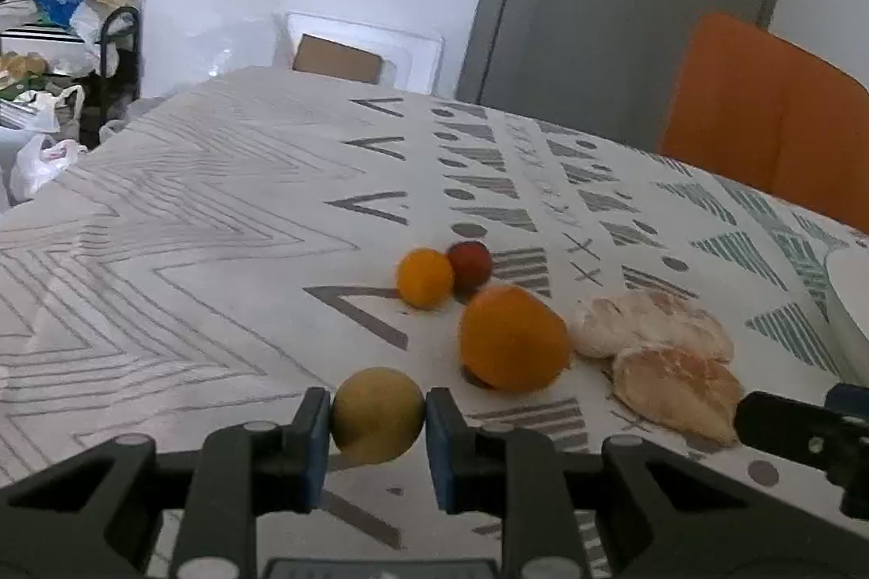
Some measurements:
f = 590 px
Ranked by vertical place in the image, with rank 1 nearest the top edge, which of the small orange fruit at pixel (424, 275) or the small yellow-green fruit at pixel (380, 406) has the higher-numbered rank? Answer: The small yellow-green fruit.
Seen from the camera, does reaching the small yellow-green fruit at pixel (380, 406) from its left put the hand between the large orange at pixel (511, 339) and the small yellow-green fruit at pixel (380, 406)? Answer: No.
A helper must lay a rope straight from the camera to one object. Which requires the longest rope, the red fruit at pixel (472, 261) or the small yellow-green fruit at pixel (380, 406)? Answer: The red fruit.
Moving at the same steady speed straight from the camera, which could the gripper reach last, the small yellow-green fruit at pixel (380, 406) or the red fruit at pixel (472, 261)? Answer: The red fruit.
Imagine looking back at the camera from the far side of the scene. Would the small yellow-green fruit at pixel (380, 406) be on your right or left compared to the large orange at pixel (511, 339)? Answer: Right.
